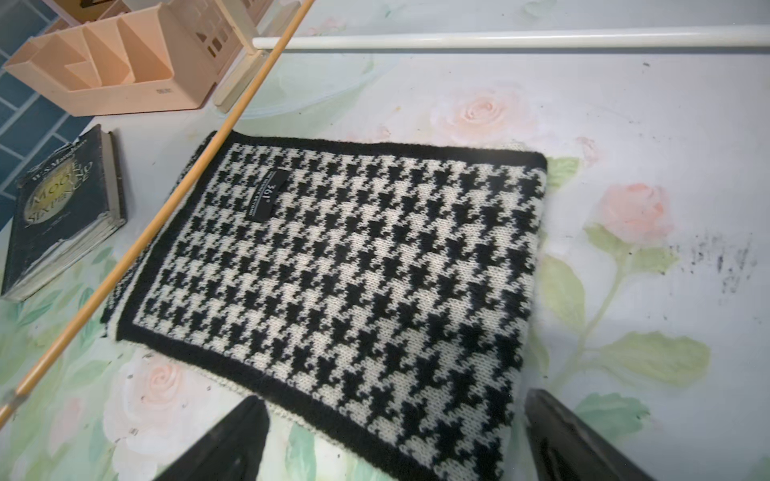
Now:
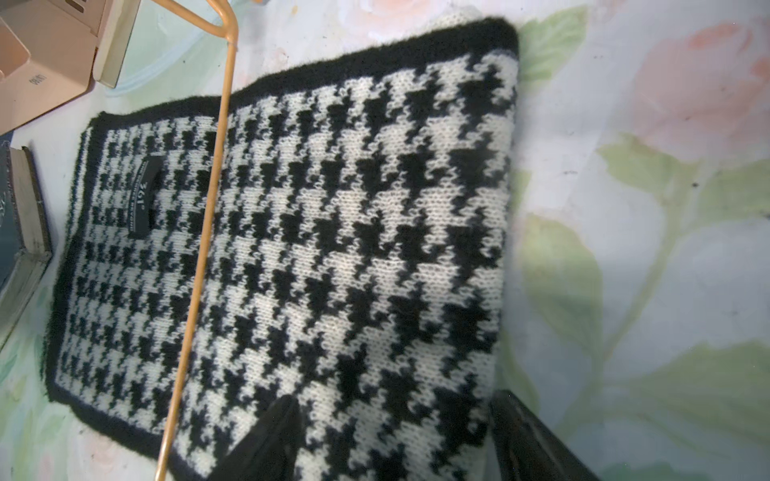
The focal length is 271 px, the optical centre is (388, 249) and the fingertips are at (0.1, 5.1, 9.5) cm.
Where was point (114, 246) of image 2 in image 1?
[227, 223]
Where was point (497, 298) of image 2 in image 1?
[531, 293]
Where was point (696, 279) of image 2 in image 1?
[631, 298]
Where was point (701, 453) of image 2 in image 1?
[635, 387]
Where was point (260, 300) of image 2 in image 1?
[369, 275]
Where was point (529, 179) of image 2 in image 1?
[547, 236]
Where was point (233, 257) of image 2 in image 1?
[348, 245]
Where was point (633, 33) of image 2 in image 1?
[601, 176]
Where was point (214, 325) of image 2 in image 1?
[325, 288]
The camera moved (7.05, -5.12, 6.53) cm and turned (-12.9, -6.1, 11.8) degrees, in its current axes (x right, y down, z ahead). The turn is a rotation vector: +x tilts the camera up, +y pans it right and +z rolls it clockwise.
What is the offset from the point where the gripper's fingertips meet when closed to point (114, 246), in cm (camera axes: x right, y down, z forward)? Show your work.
Same point in image 1: (227, 223)
Lens distortion: small
Without the rotation = (227, 223) rotated by (12.9, 6.1, -11.8) degrees = (251, 193)
Parallax in x = 251 - 114 = 137 px
Pixels from centre = 251 - 388 = -137 px
Depth = (focal length * move right - pixels from centre * move ahead) / parallax = (271 * 7.05 - (-137) * 6.53) / 137 = (1910.55 - (-894.61)) / 137 = 2805.16 / 137 = 20.5 cm
Right of the camera: about -20.9 cm
Down from the camera: about -0.3 cm
Offset = (right, down, depth) - fingertips = (-20.9, -0.3, 20.5) - (0.1, 5.1, 9.5) = (-21.0, -5.4, 11.0) cm
Is that point where the fingertips would close? no
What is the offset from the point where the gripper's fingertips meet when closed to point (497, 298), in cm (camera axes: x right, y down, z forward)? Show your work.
Same point in image 1: (531, 293)
Lens distortion: small
Without the rotation = (531, 293) rotated by (12.9, 6.1, -11.8) degrees = (570, 198)
Parallax in y = 198 - 298 = -100 px
Pixels from centre = 198 - 249 = -51 px
Depth = (focal length * move down - pixels from centre * move ahead) / parallax = (271 * (-5.12) - (-51) * 6.53) / (-100) = (-1387.52 - (-333.03)) / (-100) = -1054.49 / (-100) = 10.5 cm
Right of the camera = (x - centre x) * depth / focal length = (497 - 388) * 10.5 / 271 = 4.2 cm
Down from the camera = (y - centre y) * depth / focal length = (298 - 249) * 10.5 / 271 = 1.9 cm
Offset = (right, down, depth) - fingertips = (4.2, 1.9, 10.5) - (0.1, 5.1, 9.5) = (4.1, -3.2, 1.0) cm
Is that point where the fingertips would close? no
